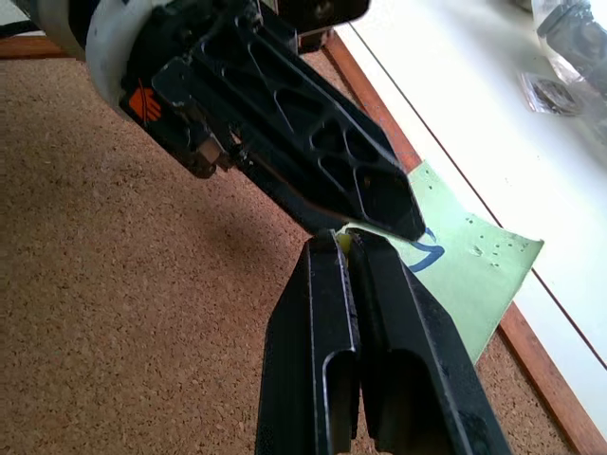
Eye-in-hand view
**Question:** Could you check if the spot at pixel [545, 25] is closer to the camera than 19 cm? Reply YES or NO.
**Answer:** NO.

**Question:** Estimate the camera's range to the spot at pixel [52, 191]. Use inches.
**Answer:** About 7.0 in.

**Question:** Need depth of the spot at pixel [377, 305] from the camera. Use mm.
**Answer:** About 65 mm.

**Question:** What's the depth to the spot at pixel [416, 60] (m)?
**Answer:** About 0.342 m.

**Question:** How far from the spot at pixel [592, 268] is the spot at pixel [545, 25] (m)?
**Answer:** About 0.243 m.

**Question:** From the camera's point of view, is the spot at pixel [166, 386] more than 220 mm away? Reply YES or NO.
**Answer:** NO.

